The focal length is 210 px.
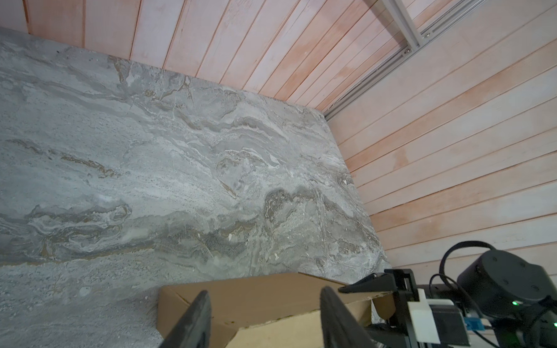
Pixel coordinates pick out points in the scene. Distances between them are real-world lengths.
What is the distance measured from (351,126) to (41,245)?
37.62 inches

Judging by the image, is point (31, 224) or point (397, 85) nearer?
point (31, 224)

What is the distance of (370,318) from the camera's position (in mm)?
328

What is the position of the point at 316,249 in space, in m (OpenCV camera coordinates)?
(0.095, 0.186, 0.551)

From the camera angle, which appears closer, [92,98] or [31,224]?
[31,224]

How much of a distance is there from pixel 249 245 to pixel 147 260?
0.184m

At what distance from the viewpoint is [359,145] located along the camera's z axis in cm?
91.5

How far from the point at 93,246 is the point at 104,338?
4.11 inches

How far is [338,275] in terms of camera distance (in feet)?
1.869

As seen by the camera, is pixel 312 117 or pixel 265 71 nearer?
pixel 265 71

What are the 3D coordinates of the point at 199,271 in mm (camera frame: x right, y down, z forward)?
(-132, 151, 336)

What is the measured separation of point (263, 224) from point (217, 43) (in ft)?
1.298

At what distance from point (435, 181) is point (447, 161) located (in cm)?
7.0

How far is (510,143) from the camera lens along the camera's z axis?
65.6cm

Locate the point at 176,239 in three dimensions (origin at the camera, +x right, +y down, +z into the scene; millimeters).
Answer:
(-169, 100, 334)

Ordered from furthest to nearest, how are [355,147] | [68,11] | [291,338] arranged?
[355,147]
[68,11]
[291,338]

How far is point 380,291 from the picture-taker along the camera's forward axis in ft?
1.009

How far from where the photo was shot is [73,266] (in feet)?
0.790

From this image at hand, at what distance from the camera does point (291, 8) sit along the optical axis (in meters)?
0.483

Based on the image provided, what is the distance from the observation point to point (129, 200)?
0.310 m

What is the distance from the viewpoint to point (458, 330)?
0.715 feet

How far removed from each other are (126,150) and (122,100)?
97mm

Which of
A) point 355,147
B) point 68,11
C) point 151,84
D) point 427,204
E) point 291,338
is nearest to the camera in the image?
point 291,338
